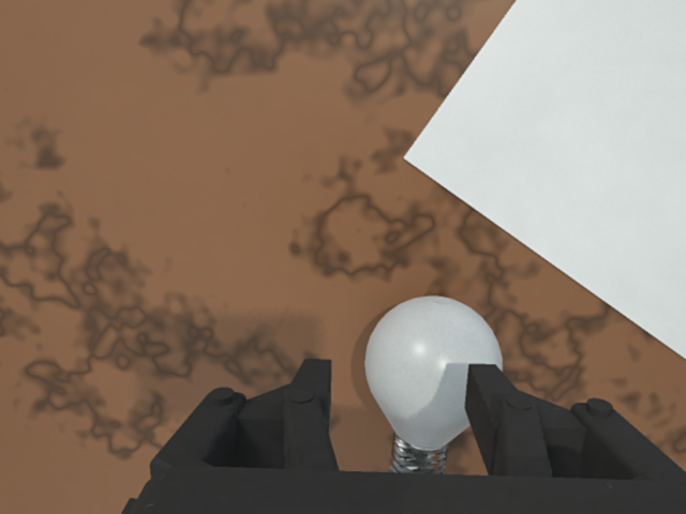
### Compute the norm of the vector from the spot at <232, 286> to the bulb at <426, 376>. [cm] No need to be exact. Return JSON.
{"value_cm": 7}

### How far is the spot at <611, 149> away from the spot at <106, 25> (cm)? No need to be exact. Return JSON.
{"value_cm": 15}

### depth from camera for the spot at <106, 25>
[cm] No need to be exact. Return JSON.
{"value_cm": 16}

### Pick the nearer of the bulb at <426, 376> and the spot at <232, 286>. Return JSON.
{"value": "bulb at <426, 376>"}

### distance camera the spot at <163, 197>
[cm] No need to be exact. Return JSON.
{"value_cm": 17}

